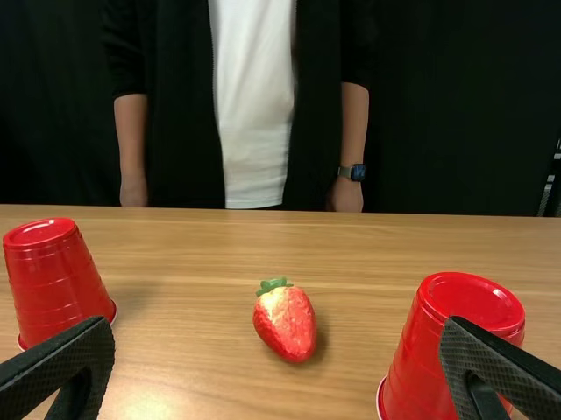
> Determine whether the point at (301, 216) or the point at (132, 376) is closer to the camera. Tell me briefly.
Going with the point at (132, 376).
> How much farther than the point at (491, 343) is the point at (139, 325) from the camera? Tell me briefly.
Estimated 296 mm.
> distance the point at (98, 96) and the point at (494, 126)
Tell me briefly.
roughly 946 mm
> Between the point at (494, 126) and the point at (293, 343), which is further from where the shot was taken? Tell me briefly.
Looks like the point at (494, 126).
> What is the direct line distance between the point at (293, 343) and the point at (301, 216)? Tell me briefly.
Estimated: 342 mm.
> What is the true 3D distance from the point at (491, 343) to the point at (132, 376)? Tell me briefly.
Around 317 mm, point to point.
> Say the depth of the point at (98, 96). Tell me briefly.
Estimated at 778 mm.
